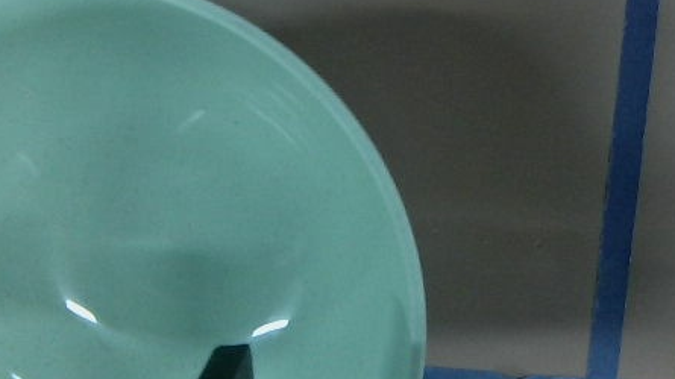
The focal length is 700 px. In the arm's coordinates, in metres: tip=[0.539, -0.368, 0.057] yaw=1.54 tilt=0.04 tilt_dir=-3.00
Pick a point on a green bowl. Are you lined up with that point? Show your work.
Green bowl: at (149, 223)
Going straight down, the gripper lands at: (452, 280)
Gap right in the image ≈ -0.088 m
Gap up in the image ≈ 0.021 m
Image right, in the arm's axes = (cos(yaw), sin(yaw)) = (cos(1.54), sin(1.54)) = (0.031, 1.000)
Image up, in the arm's axes = (-sin(yaw), cos(yaw)) = (-1.000, 0.031)
Move = gap right × image right + gap up × image up = -0.088 × (0.031, 1.000) + 0.021 × (-1.000, 0.031) = (-0.024, -0.087) m
New position = tip + move = (0.539, -0.368) + (-0.024, -0.087) = (0.515, -0.455) m
Length of the move = √((-0.024)² + (-0.087)²) = 0.090 m
Lined up (within 0.02 m)? 0.090 ≥ 0.02, so no
